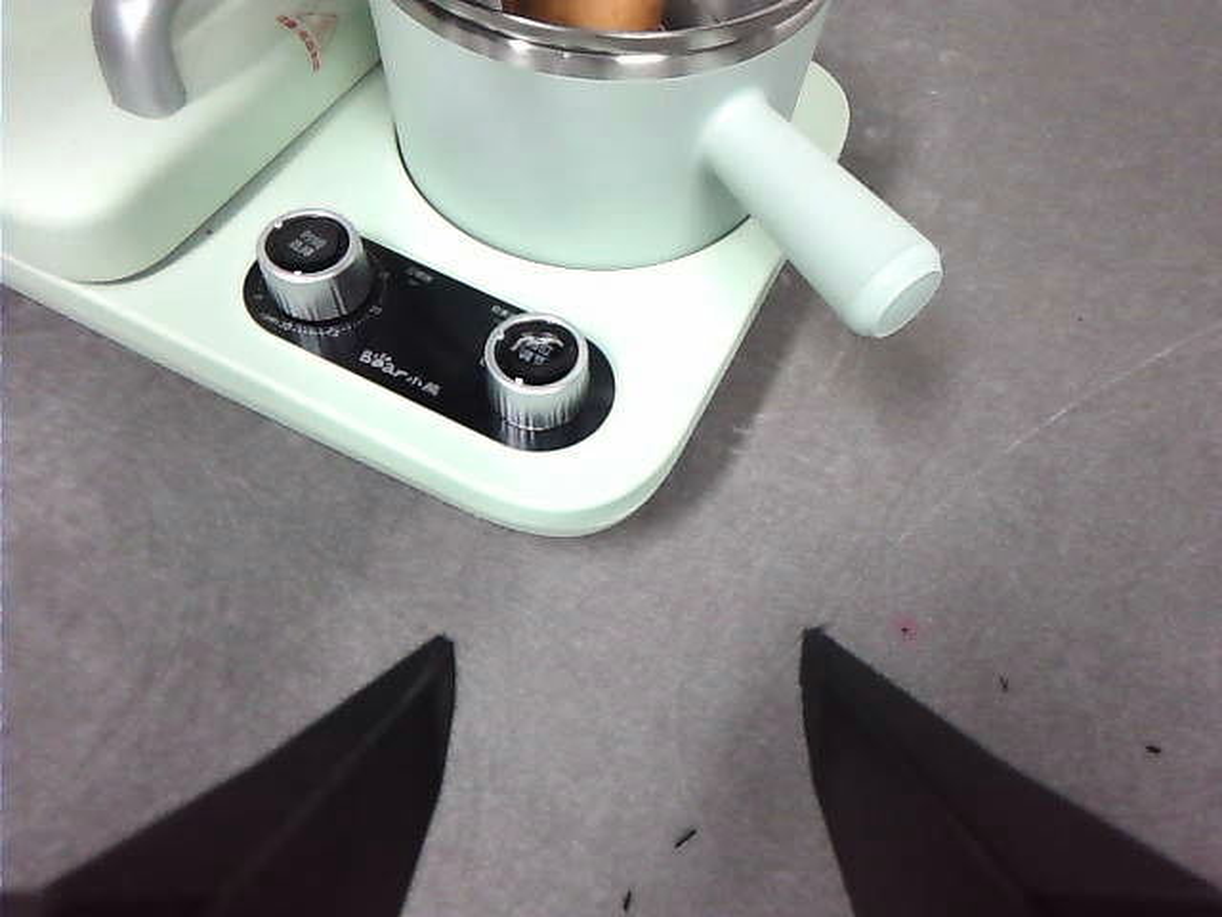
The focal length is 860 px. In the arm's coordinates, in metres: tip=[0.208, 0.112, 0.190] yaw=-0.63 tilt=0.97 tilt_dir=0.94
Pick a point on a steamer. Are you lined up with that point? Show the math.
Steamer: pixel (575, 155)
Going straight down, the gripper lands at: (618, 870)
Offset right in the image ≈ -0.018 m
Offset up in the image ≈ 0.184 m
Image right, in the arm's axes = (cos(yaw), sin(yaw)) = (cos(-0.63), sin(-0.63)) = (0.808, -0.589)
Image up, in the arm's axes = (-sin(yaw), cos(yaw)) = (0.589, 0.808)
Move = offset right × image right + offset up × image up = -0.018 × (0.808, -0.589) + 0.184 × (0.589, 0.808) = (0.094, 0.159) m
New position = tip + move = (0.208, 0.112) + (0.094, 0.159) = (0.302, 0.271) m
Length of the move = √(0.094² + 0.159²) = 0.185 m
Lined up (within 0.02 m)? 0.185 ≥ 0.02, so no
